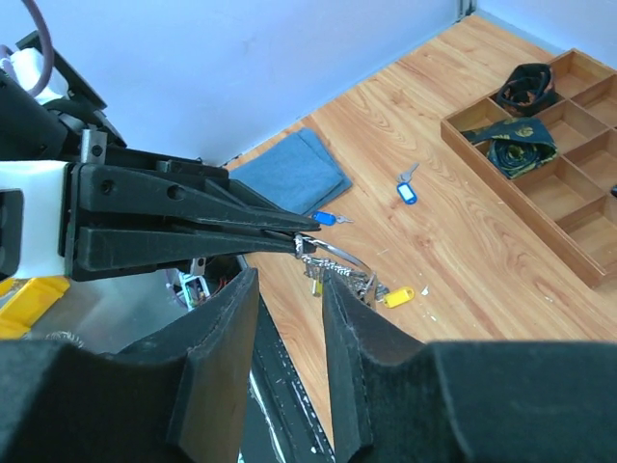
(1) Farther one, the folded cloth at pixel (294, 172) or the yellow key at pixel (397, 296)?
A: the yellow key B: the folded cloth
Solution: B
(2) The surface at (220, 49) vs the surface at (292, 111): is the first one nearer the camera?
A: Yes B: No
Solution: A
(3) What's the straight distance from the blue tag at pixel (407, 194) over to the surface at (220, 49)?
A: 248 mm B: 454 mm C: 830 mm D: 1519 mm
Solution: B
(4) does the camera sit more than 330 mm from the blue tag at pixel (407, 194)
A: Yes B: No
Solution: A
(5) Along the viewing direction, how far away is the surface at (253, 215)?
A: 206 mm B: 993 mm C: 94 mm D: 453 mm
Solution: A
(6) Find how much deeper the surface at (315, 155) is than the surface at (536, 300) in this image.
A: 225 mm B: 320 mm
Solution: A
